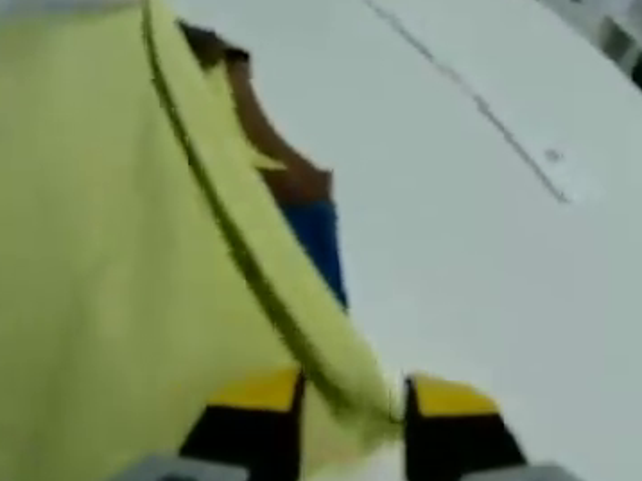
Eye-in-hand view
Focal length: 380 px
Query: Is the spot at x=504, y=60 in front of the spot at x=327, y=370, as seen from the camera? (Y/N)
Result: N.
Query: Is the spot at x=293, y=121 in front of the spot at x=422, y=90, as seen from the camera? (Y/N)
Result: Y.
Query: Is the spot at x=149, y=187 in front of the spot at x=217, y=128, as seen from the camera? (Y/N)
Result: Y.
